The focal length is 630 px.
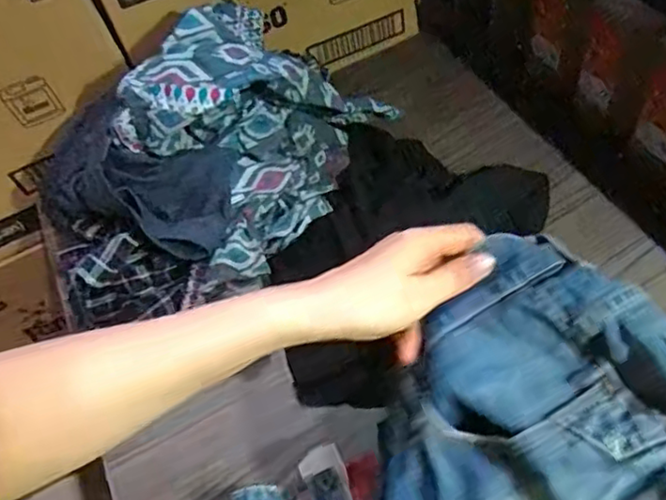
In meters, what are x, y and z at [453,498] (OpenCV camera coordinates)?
(0.080, 0.158, 0.430)

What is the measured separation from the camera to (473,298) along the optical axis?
43.5 cm

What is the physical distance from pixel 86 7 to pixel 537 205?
53.3 centimetres

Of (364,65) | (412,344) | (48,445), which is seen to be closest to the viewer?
(48,445)

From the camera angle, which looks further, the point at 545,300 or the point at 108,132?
the point at 108,132

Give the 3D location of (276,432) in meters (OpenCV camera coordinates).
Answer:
(-0.050, 0.165, 0.623)

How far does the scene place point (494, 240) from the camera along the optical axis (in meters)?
0.440

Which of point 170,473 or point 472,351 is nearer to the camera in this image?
point 472,351

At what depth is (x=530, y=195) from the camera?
2.268 feet

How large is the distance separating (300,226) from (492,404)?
1.009ft

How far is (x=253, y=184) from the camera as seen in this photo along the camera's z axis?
0.682 m

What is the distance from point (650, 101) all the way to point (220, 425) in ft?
2.360

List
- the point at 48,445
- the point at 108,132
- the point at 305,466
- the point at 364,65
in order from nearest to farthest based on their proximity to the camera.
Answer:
the point at 48,445 → the point at 305,466 → the point at 108,132 → the point at 364,65

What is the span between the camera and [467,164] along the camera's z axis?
77.4 centimetres

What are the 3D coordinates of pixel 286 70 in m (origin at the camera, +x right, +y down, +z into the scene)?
(-0.048, -0.189, 0.644)

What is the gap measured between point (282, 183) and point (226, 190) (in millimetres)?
62

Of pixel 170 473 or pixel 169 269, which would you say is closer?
pixel 170 473

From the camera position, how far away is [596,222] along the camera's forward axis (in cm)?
68.1

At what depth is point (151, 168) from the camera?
662 millimetres

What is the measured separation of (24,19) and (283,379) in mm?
446

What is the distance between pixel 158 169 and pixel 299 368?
248 mm

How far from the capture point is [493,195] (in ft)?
2.272

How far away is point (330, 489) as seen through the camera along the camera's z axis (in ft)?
1.850
